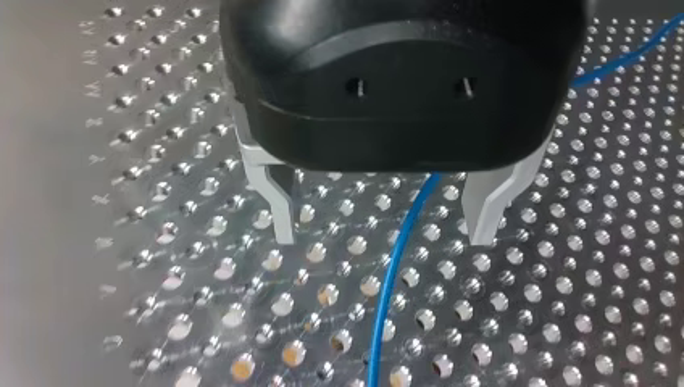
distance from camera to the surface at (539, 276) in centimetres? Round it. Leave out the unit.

25

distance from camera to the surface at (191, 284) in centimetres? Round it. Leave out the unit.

20

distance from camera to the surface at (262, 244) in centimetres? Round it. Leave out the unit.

21

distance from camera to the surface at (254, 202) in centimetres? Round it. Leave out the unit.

22

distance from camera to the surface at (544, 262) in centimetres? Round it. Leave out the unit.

25

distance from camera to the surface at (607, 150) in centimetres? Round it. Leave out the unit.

31

